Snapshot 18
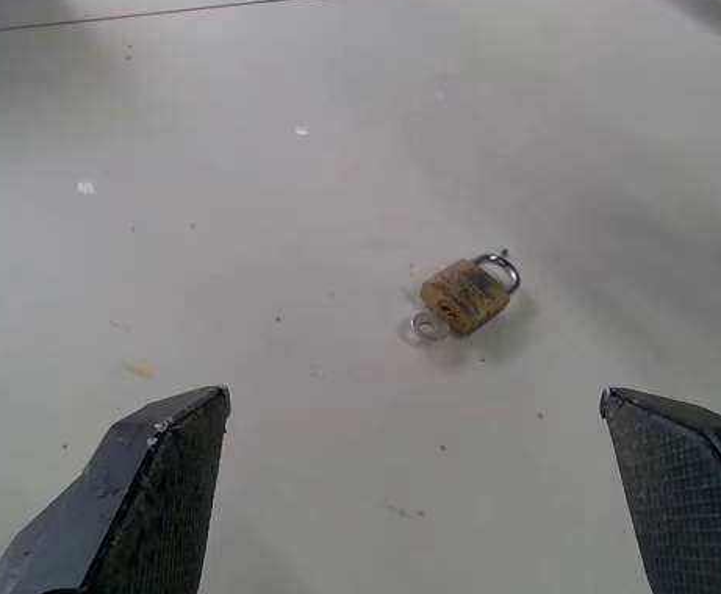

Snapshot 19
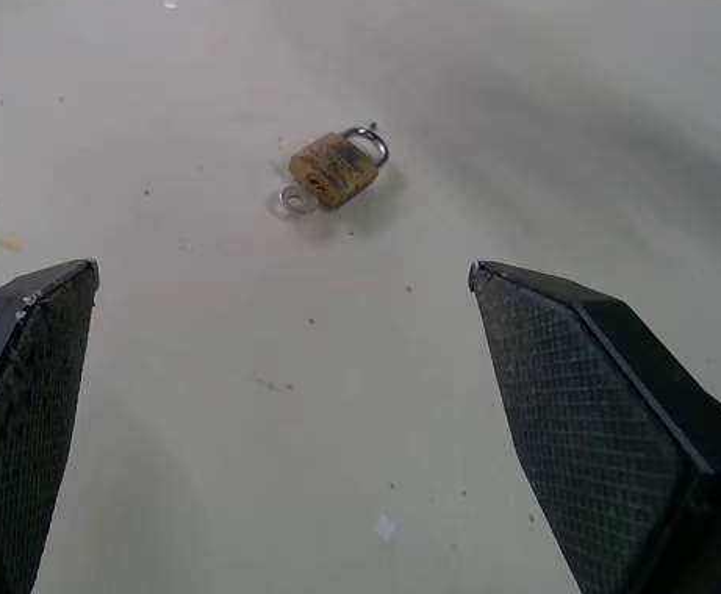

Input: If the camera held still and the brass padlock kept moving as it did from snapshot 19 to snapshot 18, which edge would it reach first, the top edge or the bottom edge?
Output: The bottom edge.
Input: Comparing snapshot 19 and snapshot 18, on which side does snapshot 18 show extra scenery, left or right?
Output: Left.
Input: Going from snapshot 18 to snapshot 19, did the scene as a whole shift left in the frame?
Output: Yes.
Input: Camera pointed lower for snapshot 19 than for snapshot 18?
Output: Yes.
